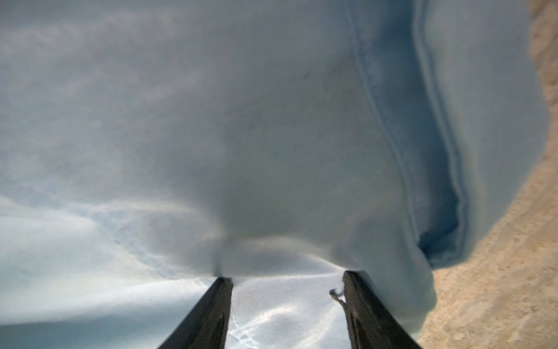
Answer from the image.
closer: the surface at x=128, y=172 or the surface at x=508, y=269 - the surface at x=128, y=172
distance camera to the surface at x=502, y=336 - 111 millimetres
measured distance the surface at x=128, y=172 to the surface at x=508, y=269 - 159 millimetres
